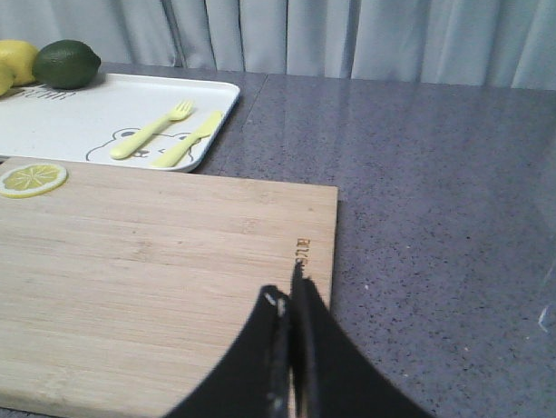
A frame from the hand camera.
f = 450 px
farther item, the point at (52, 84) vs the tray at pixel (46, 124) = the point at (52, 84)
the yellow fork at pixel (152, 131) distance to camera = 53 cm
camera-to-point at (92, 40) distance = 77 cm
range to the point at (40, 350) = 27 cm
